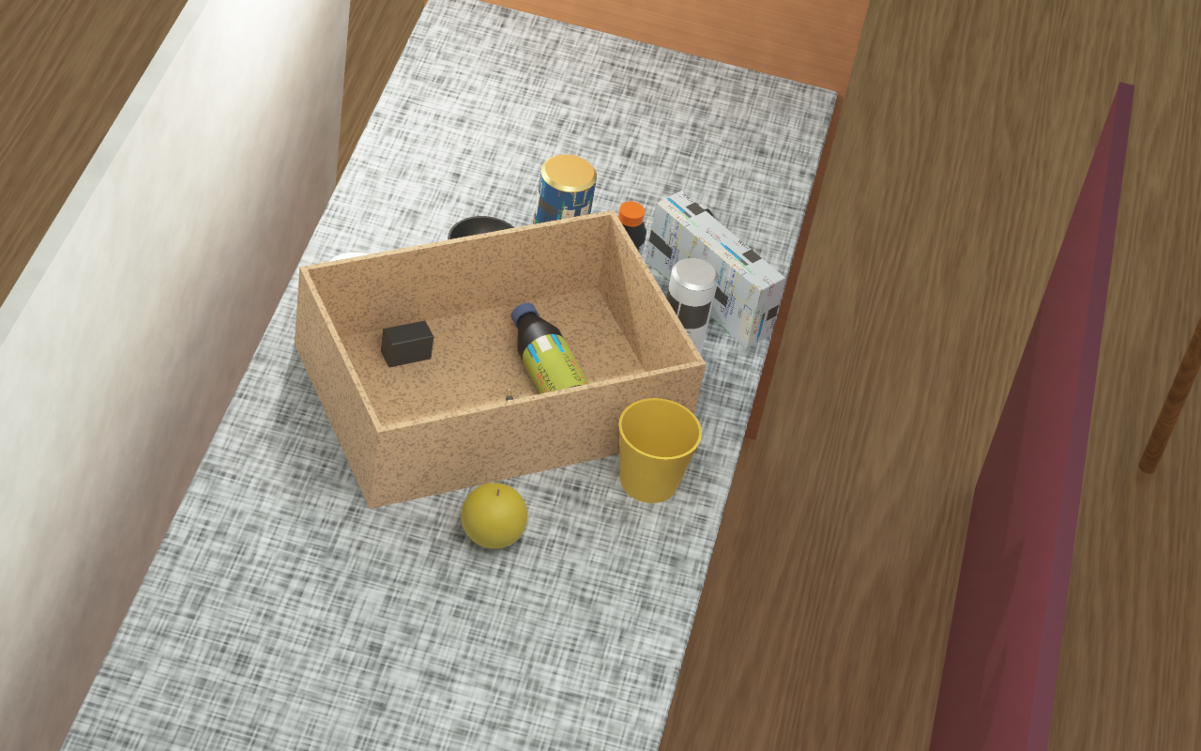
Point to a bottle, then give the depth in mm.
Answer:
(545, 352), 2834 mm

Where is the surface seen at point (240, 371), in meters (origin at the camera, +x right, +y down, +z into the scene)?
(-0.480, -0.006, 3.365)

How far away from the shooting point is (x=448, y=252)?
9.352 feet

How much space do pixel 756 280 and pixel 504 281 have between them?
292mm

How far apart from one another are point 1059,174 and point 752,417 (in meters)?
0.907

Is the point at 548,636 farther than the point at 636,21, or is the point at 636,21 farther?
the point at 636,21

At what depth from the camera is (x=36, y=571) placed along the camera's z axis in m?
2.631

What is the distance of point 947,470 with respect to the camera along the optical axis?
3808 millimetres

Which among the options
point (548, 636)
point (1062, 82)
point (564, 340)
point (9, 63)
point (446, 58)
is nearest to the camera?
point (548, 636)

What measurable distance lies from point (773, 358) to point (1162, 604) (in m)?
0.671

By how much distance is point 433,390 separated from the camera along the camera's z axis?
2841 mm

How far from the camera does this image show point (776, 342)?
365.5cm

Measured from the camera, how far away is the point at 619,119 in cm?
322.8

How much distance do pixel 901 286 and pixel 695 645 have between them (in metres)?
0.858

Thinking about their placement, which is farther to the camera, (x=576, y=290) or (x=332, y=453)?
(x=576, y=290)

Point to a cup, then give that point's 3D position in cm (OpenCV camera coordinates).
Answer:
[656, 448], at (6.2, 8.1, 279.7)

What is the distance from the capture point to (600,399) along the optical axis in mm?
2730

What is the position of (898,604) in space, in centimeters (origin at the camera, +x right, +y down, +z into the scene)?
(42.6, 32.7, 360.7)

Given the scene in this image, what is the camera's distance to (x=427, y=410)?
2817mm
